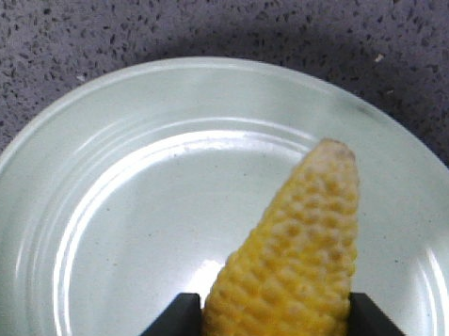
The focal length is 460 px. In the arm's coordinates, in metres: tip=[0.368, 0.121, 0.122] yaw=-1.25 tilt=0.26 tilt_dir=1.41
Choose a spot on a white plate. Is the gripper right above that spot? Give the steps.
White plate: pixel (116, 206)
Spot straight below the gripper: (272, 328)
Offset right in the image ≈ -0.066 m
Offset up in the image ≈ 0.019 m
Image right, in the arm's axes = (cos(yaw), sin(yaw)) = (cos(-1.25), sin(-1.25)) = (0.315, -0.949)
Image up, in the arm's axes = (-sin(yaw), cos(yaw)) = (0.949, 0.315)
Move = offset right × image right + offset up × image up = -0.066 × (0.315, -0.949) + 0.019 × (0.949, 0.315) = (-0.003, 0.069) m
Goal = tip + move = (0.368, 0.121) + (-0.003, 0.069) = (0.365, 0.190) m
Length of the move = √((-0.003)² + 0.069²) = 0.069 m
Lined up (within 0.02 m)? 0.069 ≥ 0.02, so no
